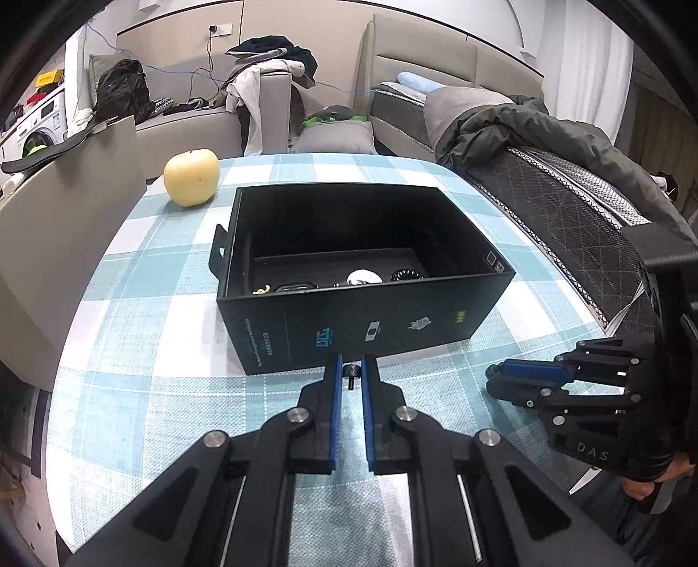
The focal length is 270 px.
[INFO] pixel of the black box: (362, 322)
